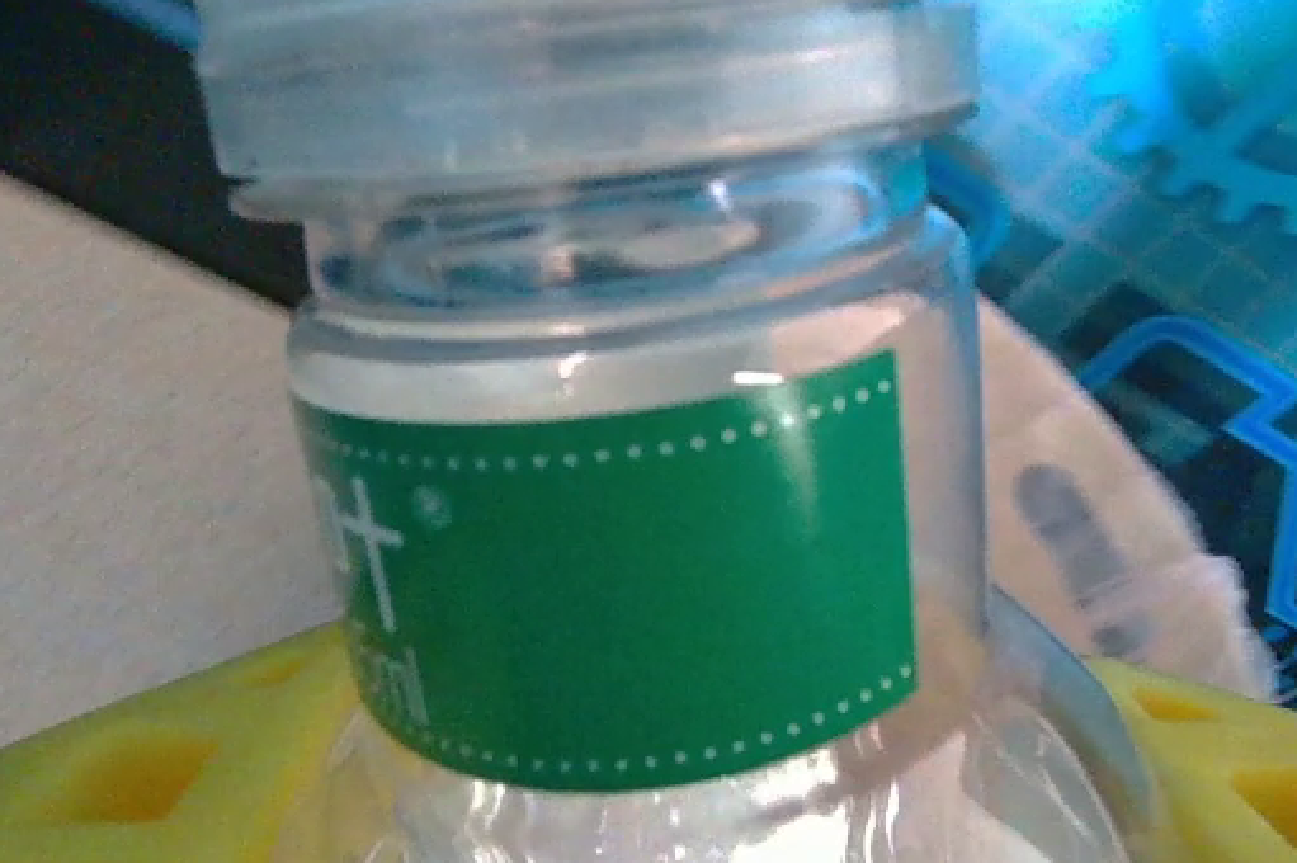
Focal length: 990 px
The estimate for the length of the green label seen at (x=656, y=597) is 42 millimeters.
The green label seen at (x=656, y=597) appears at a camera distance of 65 millimeters.
